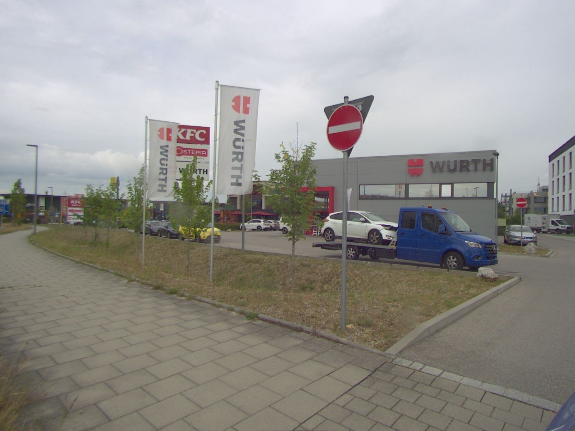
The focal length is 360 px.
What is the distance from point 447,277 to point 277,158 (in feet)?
19.7

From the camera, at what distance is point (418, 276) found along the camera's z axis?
10519mm

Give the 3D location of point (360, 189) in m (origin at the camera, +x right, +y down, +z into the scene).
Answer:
(6.09, -2.10, 29.54)

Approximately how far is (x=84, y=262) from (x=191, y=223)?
5595mm

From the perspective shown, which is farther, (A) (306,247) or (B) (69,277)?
(A) (306,247)

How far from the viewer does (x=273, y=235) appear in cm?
3518

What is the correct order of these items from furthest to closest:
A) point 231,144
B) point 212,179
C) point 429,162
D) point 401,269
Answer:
point 429,162 → point 212,179 → point 231,144 → point 401,269

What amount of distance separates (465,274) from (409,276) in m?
2.28

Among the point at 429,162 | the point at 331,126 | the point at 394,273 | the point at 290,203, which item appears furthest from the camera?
the point at 429,162

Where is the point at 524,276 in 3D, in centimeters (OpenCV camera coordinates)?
(741, 183, 1085)

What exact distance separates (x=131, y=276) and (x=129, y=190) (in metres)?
14.5

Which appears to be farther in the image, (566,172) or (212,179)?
(566,172)

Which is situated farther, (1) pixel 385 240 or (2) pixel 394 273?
(1) pixel 385 240

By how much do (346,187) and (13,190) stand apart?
49.6 m

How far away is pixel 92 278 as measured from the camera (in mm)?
8160

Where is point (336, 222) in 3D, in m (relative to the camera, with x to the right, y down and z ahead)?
(2.29, 0.30, 16.50)

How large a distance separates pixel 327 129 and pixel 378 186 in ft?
81.7

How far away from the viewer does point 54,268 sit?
9.87 meters

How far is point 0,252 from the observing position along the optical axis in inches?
579

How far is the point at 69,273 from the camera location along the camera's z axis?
29.1 ft

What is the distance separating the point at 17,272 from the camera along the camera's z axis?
9237mm

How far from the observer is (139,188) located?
21.2m

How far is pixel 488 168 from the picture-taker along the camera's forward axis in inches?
988
